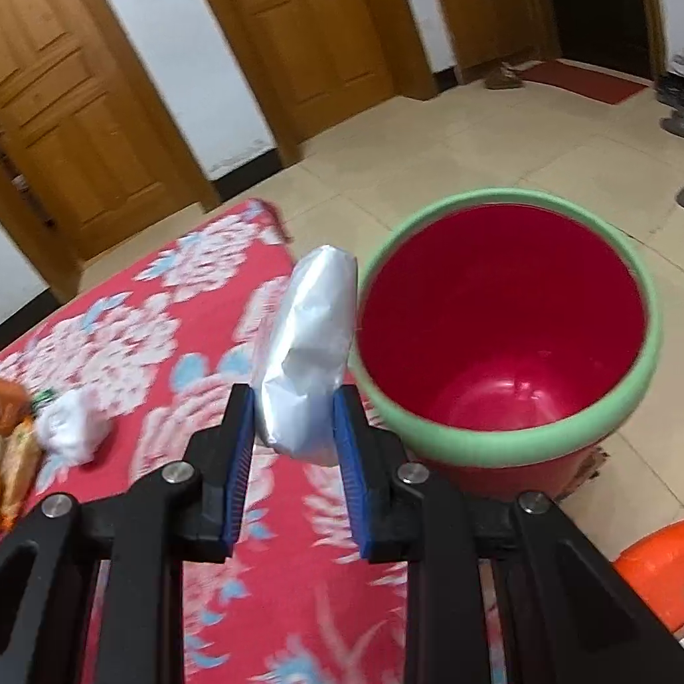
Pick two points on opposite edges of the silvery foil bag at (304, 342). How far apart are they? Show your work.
True size ≈ 6.7 cm
Endpoints: (289, 456), (317, 248)
Size in pixels = √((317 - 289)² + (456 - 248)²) = 210 px
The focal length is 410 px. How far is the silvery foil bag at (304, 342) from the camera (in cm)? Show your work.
Distance from the camera = focal length · true size / size in pixels = 410 · 6.7 / 210 = 13.1 cm
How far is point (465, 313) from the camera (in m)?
0.401
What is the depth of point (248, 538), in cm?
19.0
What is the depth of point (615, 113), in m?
1.253
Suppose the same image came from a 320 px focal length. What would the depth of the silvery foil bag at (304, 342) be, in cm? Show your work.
Distance from the camera = focal length · true size / size in pixels = 320 · 6.7 / 210 = 10.2 cm
